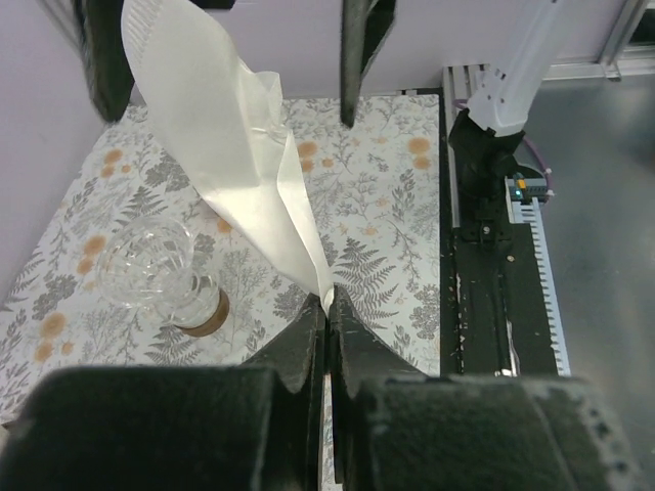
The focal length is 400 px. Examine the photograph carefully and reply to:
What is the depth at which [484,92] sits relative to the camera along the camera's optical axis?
1.588ft

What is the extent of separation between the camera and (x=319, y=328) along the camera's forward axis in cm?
10.5

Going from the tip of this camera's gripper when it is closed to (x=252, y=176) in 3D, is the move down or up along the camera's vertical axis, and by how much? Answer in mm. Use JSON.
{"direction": "up", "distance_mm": 42}

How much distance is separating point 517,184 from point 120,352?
2.139ft

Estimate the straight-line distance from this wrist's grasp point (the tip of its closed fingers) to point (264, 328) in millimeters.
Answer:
445

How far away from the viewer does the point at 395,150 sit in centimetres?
70.8

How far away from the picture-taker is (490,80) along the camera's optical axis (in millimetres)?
471

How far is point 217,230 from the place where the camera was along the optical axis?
67.5cm

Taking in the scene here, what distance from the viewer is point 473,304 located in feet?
1.784

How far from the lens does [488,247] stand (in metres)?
0.580

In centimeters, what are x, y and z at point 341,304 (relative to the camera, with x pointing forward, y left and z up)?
(12.6, -0.2, -1.8)

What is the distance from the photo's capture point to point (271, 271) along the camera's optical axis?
0.620 meters

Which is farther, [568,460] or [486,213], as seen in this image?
[486,213]

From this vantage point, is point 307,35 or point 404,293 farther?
point 307,35

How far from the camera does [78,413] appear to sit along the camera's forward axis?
0.031 metres

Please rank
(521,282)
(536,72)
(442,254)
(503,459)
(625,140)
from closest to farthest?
(503,459) → (536,72) → (521,282) → (442,254) → (625,140)

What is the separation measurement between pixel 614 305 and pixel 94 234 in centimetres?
82.0

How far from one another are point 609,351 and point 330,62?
2.254 feet

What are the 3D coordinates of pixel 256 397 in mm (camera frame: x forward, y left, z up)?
(33, 6, -12)

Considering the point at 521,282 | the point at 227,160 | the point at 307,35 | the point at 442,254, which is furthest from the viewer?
the point at 307,35

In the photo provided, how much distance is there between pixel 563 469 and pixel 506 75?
19.85 inches

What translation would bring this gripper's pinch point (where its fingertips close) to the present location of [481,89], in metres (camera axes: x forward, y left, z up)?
(0.339, -0.183, 0.212)

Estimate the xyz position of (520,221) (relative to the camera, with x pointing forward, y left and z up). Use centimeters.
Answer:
(59.8, -28.0, 3.8)

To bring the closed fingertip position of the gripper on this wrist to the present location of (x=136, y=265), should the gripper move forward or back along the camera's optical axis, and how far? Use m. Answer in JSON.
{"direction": "forward", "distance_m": 0.280}

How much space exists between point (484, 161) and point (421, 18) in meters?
0.362

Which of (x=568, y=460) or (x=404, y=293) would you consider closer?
(x=568, y=460)

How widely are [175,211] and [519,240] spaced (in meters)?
0.568
